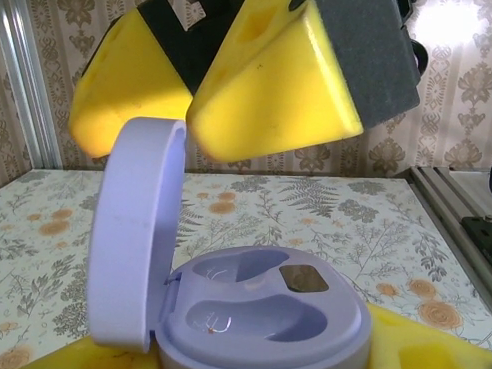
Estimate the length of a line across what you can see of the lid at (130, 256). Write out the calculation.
Real size ≈ 3.5 cm
Edge pixels: (116, 344), (152, 119)
Size in the image = sqrt((152 - 116)^2 + (344 - 119)^2) = 228 px
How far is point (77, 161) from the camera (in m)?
0.803
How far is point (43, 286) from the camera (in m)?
0.426
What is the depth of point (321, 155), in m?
0.748
